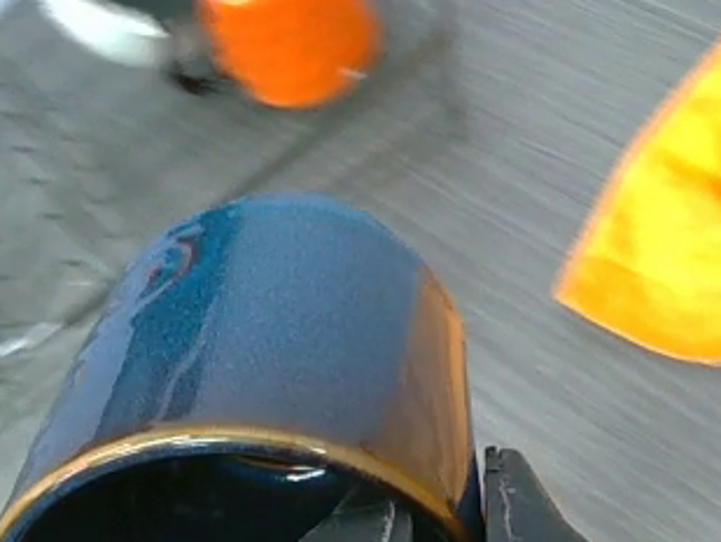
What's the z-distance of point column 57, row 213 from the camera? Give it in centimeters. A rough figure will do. 62
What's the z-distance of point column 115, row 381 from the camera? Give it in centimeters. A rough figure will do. 12
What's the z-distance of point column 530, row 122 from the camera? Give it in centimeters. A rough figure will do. 53
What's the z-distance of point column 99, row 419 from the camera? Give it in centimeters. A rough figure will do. 11
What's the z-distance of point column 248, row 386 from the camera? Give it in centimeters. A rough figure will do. 11
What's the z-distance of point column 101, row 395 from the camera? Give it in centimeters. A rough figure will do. 12
